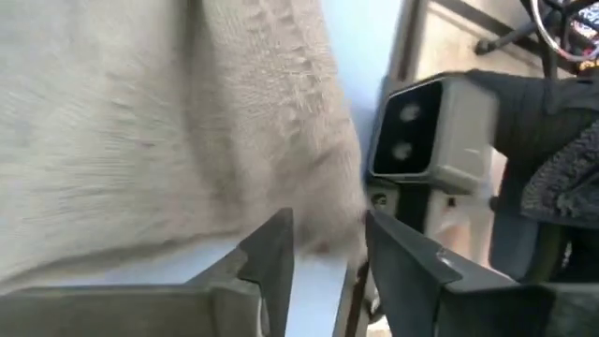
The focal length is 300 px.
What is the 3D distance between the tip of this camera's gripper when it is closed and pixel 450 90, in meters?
0.07

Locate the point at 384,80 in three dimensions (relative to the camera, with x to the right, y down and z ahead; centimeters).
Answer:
(4.6, -5.2, 17.1)

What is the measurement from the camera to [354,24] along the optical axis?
0.549ft

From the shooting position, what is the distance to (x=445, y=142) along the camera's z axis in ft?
0.38

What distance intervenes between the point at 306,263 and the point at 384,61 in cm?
11.9

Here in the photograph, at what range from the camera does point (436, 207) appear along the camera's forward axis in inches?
4.99

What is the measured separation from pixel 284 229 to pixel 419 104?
86 mm

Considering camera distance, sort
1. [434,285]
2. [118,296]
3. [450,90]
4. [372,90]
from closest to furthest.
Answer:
[118,296] → [434,285] → [450,90] → [372,90]

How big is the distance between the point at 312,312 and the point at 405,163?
83 mm

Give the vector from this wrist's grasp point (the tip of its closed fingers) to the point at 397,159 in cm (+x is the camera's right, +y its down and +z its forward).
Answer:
(3.3, -2.4, 2.6)

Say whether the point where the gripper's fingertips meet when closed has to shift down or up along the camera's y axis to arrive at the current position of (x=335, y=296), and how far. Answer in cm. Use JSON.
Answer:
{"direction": "down", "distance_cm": 4.3}

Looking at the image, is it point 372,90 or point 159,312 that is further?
point 372,90

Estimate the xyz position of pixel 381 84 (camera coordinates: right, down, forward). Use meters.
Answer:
(0.045, -0.049, 0.170)

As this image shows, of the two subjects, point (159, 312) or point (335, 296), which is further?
point (335, 296)

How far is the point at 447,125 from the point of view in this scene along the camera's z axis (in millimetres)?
116

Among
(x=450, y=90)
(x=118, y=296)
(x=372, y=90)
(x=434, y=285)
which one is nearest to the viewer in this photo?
(x=118, y=296)

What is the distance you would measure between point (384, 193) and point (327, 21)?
0.316 feet

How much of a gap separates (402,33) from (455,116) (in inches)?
3.39

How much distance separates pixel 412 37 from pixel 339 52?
2.03 inches

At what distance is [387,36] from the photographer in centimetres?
17.4

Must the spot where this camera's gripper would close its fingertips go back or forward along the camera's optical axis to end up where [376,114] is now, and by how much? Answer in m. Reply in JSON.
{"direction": "forward", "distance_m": 0.057}

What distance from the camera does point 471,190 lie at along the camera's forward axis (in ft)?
0.39

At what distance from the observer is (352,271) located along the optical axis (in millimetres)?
155

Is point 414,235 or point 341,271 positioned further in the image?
point 341,271

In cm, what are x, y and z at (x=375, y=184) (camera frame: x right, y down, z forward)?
(3.8, 0.7, 15.7)

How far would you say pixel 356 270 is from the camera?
155 millimetres

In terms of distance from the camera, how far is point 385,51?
6.80 inches
